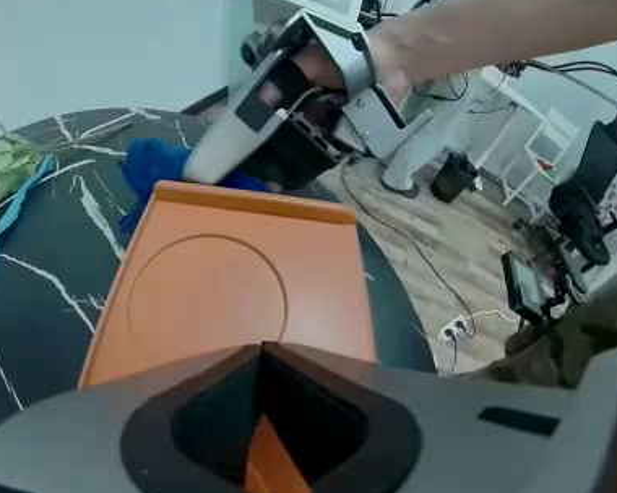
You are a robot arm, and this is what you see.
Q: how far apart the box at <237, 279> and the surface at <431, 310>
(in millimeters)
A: 1246 mm
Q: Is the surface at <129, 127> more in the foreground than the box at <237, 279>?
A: no
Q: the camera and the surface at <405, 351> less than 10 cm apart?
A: no
